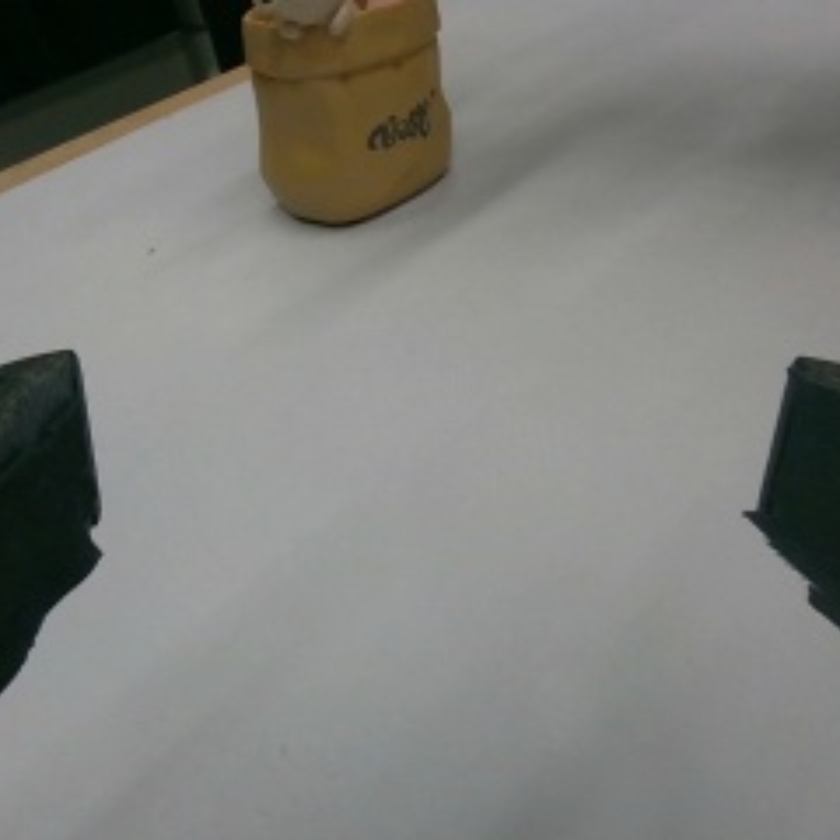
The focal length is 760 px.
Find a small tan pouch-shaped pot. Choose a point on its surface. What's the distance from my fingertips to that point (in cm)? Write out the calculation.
Where the fingertips would meet: pixel (442, 433), depth ~ 11.2 cm
Small tan pouch-shaped pot: pixel (351, 103), depth ~ 28.7 cm
Forward = object depth - fingertip depth = 28.7 - 11.2 = 17.5 cm
Right of the fingertips ~ -1.9 cm
Down from the fingertips ~ -12.2 cm
Straight-line distance = sqrt(forward**2 + right**2 + down**2) = sqrt(17.5**2 + (-1.9)**2 + (-12.2)**2) = 21.4 cm
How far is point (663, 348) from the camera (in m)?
0.229
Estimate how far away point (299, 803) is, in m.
0.144
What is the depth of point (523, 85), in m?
0.410
